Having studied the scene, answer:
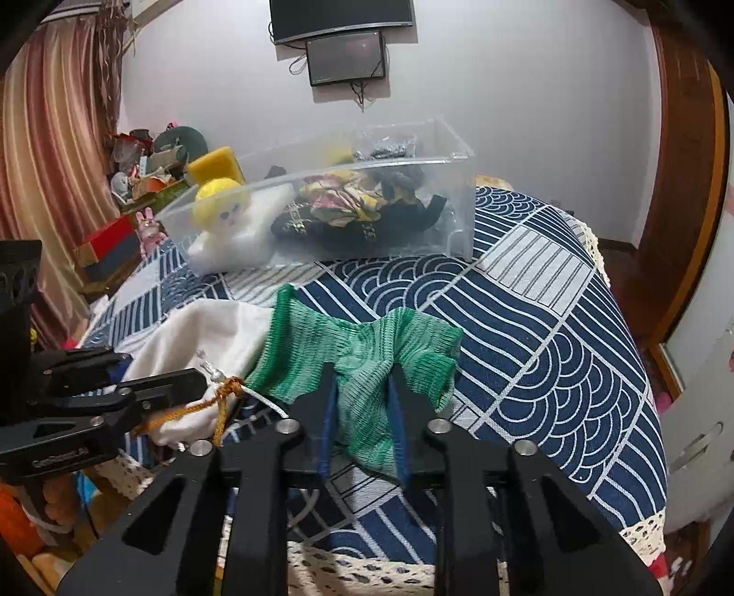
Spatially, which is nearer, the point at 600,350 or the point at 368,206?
the point at 600,350

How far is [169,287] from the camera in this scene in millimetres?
246

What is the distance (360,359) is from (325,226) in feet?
0.350

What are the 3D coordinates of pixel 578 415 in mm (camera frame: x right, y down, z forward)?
(105, 53, 98)

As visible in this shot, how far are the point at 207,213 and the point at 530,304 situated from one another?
0.232 meters

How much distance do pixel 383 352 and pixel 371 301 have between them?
0.067 metres

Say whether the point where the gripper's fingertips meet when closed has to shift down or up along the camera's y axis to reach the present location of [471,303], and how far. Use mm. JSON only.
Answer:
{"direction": "up", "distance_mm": 37}

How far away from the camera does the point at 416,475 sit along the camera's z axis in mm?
63

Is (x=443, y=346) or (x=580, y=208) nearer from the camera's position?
(x=443, y=346)

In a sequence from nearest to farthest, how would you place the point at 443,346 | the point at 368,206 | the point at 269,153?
the point at 443,346
the point at 368,206
the point at 269,153

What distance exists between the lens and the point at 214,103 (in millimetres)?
1222

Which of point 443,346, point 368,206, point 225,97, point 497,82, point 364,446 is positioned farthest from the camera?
point 225,97

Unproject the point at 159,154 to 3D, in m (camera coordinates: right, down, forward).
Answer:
(-1.257, -0.945, 1.268)

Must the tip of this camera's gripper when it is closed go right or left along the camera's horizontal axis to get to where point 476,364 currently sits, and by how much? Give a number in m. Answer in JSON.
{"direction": "right", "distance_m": 0.057}

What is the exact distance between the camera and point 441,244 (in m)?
0.185

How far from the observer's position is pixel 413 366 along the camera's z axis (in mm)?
113

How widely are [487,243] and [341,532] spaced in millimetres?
203

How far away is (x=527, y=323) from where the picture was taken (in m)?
0.138

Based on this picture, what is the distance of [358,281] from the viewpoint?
7.56 inches

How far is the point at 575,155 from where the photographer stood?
1.142 meters

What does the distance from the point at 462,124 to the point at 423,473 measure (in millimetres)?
1611

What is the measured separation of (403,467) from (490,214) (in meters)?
0.223

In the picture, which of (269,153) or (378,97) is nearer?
(269,153)

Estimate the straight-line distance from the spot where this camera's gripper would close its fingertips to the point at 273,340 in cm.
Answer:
4.8

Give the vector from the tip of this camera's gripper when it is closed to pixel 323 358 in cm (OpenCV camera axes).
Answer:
(-1.8, -1.2, 0.0)

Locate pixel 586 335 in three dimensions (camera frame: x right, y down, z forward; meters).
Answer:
(0.130, 0.018, 0.123)

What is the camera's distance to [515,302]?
152 mm
